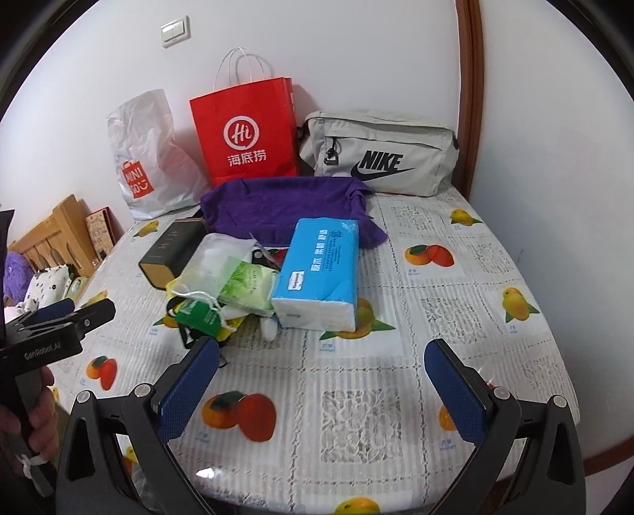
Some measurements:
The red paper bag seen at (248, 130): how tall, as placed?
26.1 centimetres

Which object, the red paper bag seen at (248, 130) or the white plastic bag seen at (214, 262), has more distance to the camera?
The red paper bag

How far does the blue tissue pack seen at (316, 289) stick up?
6.0 centimetres

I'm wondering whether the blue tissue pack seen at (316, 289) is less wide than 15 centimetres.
Yes

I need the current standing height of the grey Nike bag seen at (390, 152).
17.2 centimetres

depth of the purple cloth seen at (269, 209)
49.5 centimetres

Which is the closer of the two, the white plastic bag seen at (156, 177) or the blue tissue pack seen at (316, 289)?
The blue tissue pack

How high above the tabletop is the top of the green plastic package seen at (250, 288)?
6.4 centimetres

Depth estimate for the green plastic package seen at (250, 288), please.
26.8 centimetres

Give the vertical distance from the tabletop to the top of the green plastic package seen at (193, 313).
5.5 centimetres

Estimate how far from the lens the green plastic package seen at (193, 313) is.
24.5 centimetres

